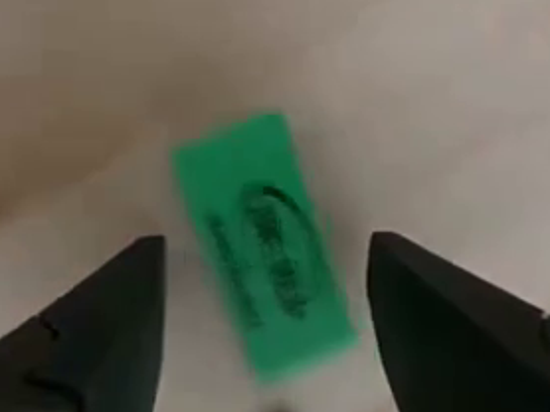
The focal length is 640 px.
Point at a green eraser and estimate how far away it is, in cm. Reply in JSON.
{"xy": [264, 244], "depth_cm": 10.9}
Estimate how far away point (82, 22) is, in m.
0.10
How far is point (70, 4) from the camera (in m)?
0.10
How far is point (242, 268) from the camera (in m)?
0.11
